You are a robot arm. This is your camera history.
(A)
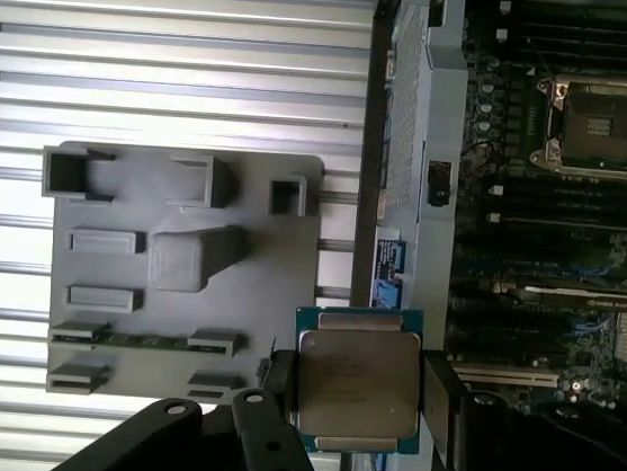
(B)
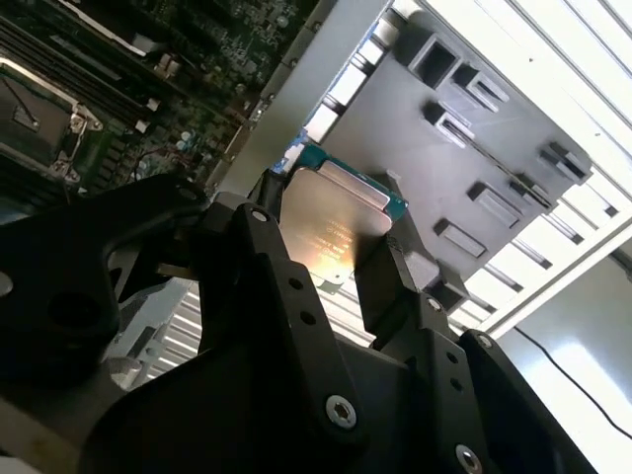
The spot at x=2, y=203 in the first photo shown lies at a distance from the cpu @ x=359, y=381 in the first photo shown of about 0.362 m.
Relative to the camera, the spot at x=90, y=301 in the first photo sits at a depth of 0.366 m.
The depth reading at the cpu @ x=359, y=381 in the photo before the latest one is 0.158 m.
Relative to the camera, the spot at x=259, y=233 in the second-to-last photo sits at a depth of 0.365 m.
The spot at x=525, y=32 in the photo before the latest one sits 0.332 m from the camera.
